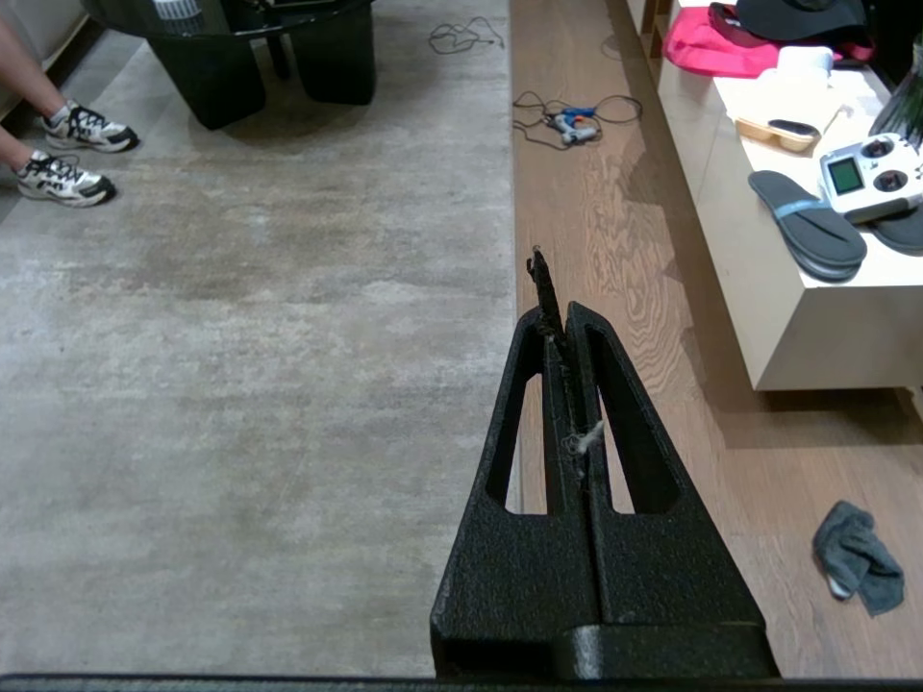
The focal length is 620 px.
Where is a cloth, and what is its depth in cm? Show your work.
Position in the image: (860, 568)
Endpoints: (827, 576), (883, 545)
Size in the image = √((883 − 827)² + (576 − 545)²) = 64 px
Physical size ≈ 11.1 cm
Depth = focal length × physical size ÷ size in the image = 620 × 11.1 ÷ 64 = 107.5 cm
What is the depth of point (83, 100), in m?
2.124
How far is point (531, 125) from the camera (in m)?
1.998
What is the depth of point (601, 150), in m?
1.918
